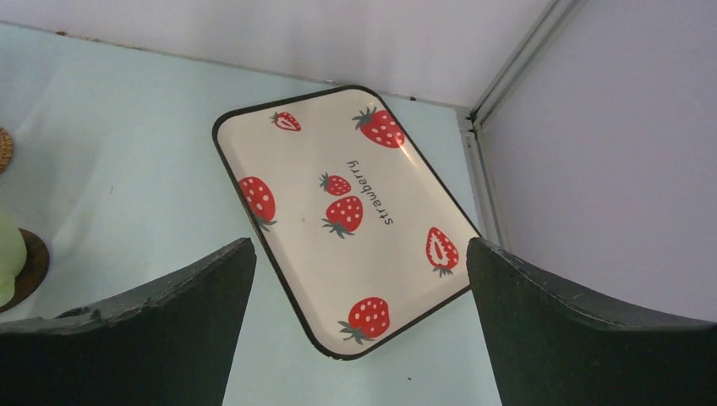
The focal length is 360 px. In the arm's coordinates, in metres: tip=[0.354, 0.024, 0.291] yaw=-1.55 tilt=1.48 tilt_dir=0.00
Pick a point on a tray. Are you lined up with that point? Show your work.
Tray: at (364, 227)
Going straight down, the gripper lands at: (301, 366)
Error right in the picture ≈ 0.065 m
Error up in the picture ≈ 0.168 m
Picture right, in the arm's axes = (cos(yaw), sin(yaw)) = (cos(-1.55), sin(-1.55)) = (0.021, -1.000)
Picture up, in the arm's axes = (-sin(yaw), cos(yaw)) = (1.000, 0.021)
Move = error right · picture right + error up · picture up = 0.065 · (0.021, -1.000) + 0.168 · (1.000, 0.021) = (0.169, -0.061) m
New position = tip + move = (0.354, 0.024) + (0.169, -0.061) = (0.523, -0.037) m
Length of the move = √(0.169² + (-0.061)²) = 0.180 m
Lined up (within 0.02 m)? 0.180 ≥ 0.02, so no
